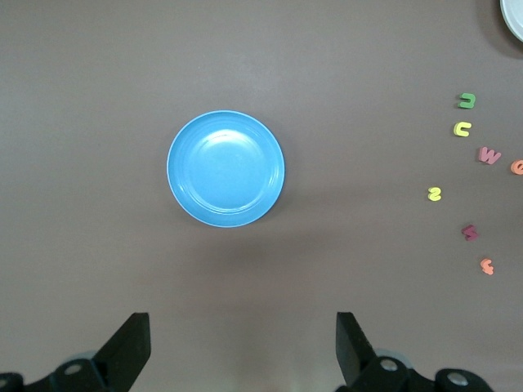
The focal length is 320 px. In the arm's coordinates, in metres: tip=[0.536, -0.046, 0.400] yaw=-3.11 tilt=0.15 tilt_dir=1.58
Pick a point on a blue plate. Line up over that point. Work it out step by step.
Blue plate: at (225, 167)
Spot straight below the gripper: (258, 181)
Offset right in the picture ≈ -0.056 m
Offset up in the picture ≈ 0.025 m
Picture right, in the arm's axes = (cos(yaw), sin(yaw)) = (cos(-3.11), sin(-3.11)) = (-1.000, -0.032)
Picture up, in the arm's axes = (-sin(yaw), cos(yaw)) = (0.032, -1.000)
Move = offset right × picture right + offset up × picture up = -0.056 × (-1.000, -0.032) + 0.025 × (0.032, -1.000) = (0.057, -0.023) m
New position = tip + move = (0.536, -0.046) + (0.057, -0.023) = (0.593, -0.069) m
Distance to move = √(0.057² + (-0.023)²) = 0.061 m
Lined up before moving (within 0.02 m)? 0.061 ≥ 0.02, so no
